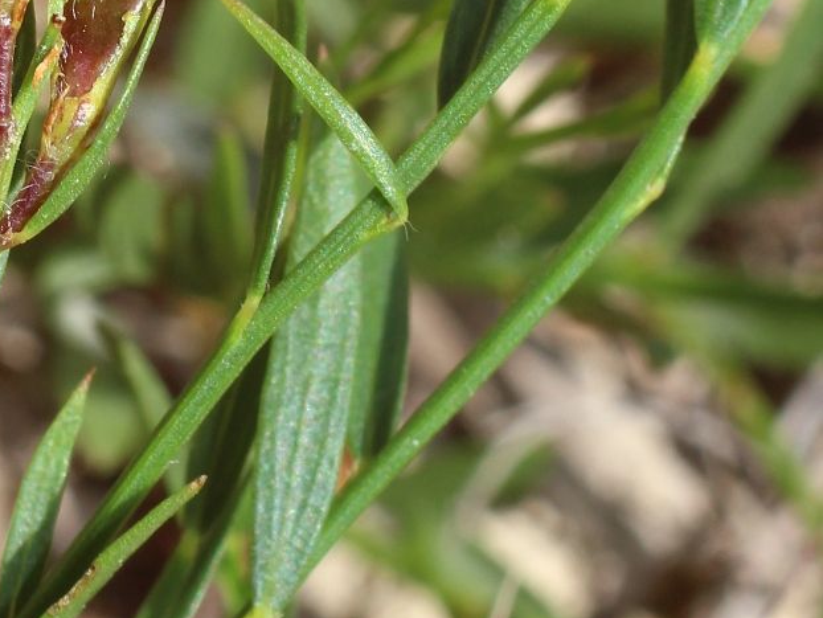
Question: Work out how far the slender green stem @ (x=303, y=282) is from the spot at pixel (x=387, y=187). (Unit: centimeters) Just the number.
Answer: 0.4

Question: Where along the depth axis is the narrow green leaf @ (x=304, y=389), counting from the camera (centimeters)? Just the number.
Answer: 8.9

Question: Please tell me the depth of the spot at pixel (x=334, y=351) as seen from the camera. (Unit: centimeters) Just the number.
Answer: 9.0

